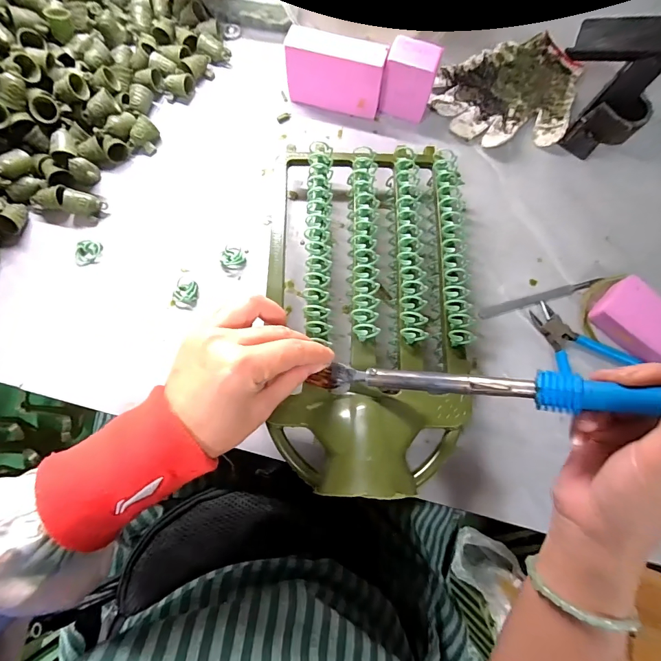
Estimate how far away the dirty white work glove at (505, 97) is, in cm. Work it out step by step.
Edge pixels: (430, 96), (576, 95)
True size ≈ 17.9 cm
Size in the image = √((576 - 430)² + (96 - 95)²) = 146 px
Focal length ≈ 380 px
Distance = focal length × true size / size in the image = 380 × 17.9 / 146 = 46.6 cm
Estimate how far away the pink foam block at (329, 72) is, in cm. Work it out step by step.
Edge pixels: (285, 61), (381, 83)
True size ≈ 11.3 cm
Size in the image = √((381 - 285)² + (83 - 61)²) = 98 px
Distance = focal length × true size / size in the image = 380 × 11.3 / 98 = 43.8 cm
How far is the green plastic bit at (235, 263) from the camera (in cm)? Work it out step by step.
Edge pixels: (233, 246), (233, 277)
True size ≈ 3.2 cm
Size in the image = 277 - 246 = 31 px
Distance = focal length × true size / size in the image = 380 × 3.2 / 31 = 39.2 cm
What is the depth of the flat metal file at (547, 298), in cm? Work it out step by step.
Edge pixels: (478, 315), (602, 279)
True size ≈ 13.5 cm
Size in the image = √((602 - 478)² + (315 - 279)²) = 129 px
Distance = focal length × true size / size in the image = 380 × 13.5 / 129 = 39.8 cm
